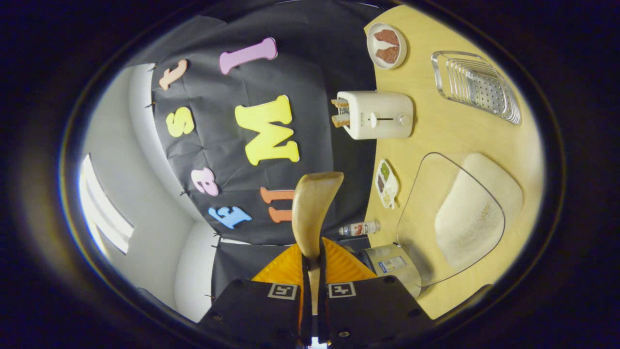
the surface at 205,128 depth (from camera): 664 mm.
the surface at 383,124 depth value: 297 mm.
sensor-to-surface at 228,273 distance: 902 mm.
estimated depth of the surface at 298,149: 713 mm.
